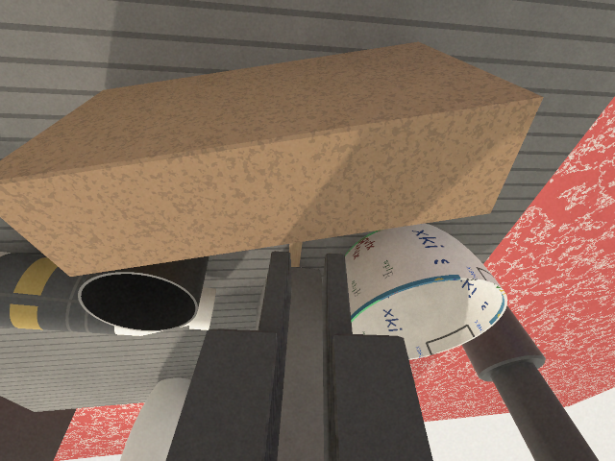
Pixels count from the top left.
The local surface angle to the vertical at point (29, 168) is 0 degrees.
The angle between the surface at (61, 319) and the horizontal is 18 degrees.
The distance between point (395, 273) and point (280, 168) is 4 inches.
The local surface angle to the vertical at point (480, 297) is 3 degrees.
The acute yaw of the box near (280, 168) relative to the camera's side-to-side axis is 6 degrees.
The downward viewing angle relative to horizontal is 47 degrees.
